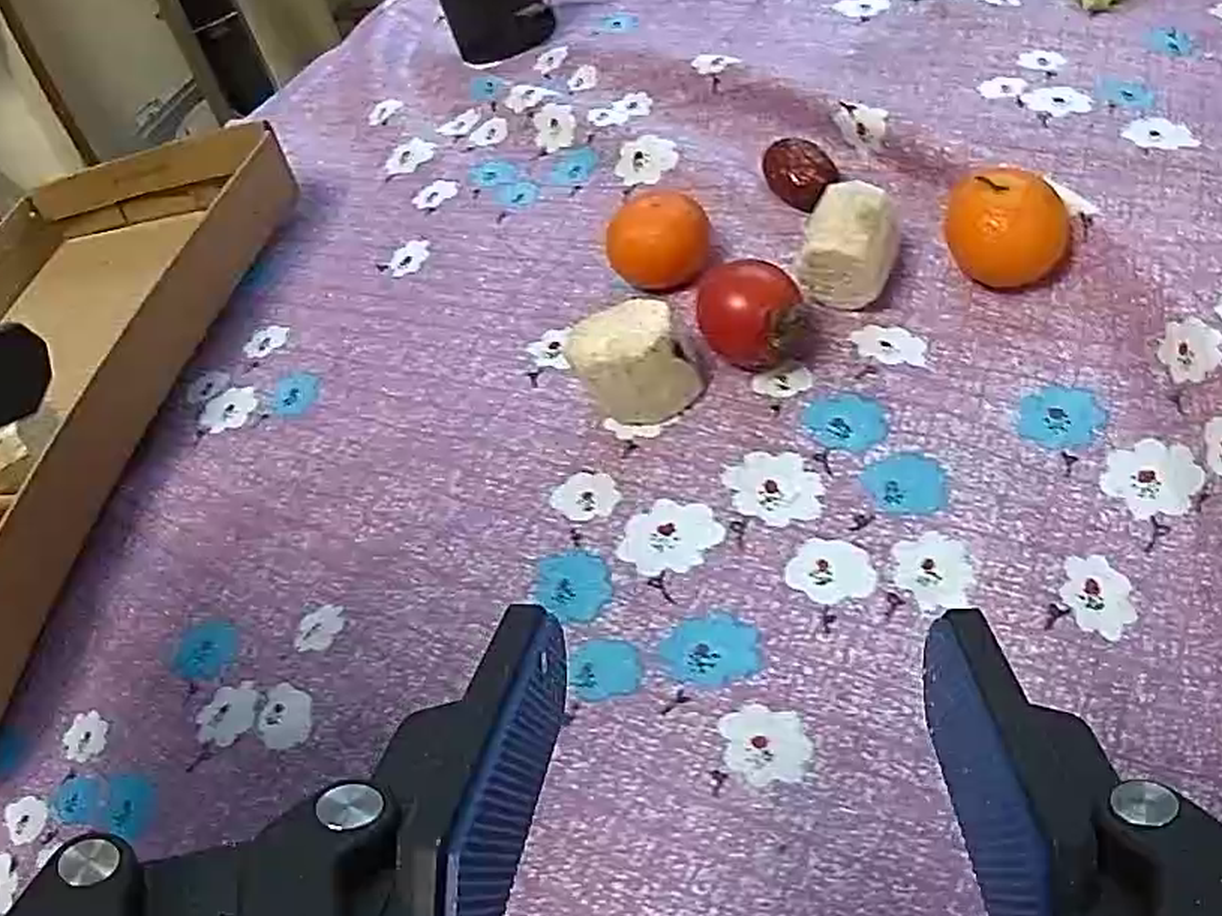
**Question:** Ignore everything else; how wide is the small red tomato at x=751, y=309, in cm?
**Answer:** Just about 2.9 cm.

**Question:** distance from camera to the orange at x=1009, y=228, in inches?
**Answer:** Around 9.7 in.

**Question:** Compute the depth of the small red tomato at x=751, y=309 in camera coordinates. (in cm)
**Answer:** Roughly 24.5 cm.

